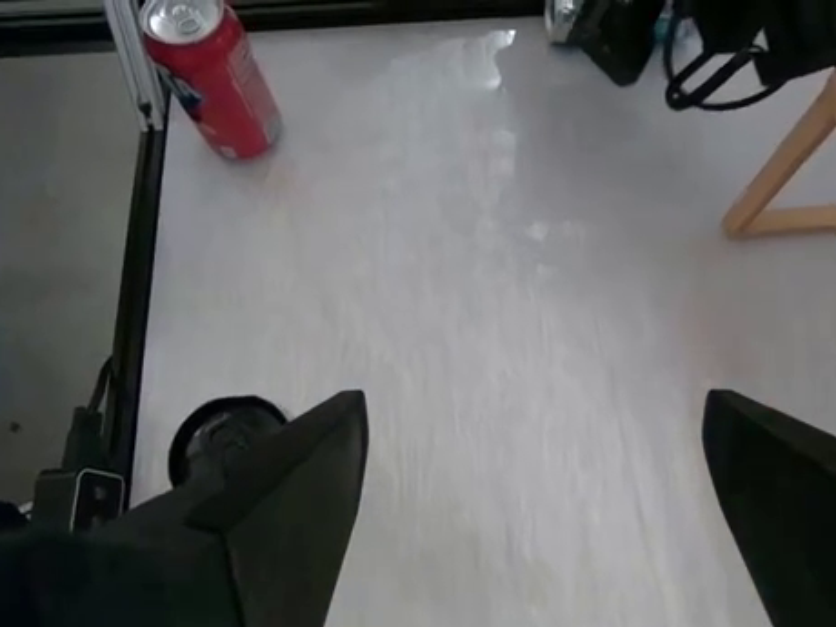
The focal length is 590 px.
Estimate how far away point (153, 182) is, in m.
0.482
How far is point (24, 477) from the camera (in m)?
1.172
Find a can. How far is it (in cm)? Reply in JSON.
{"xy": [191, 28], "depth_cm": 38.3}
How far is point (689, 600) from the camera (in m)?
0.378
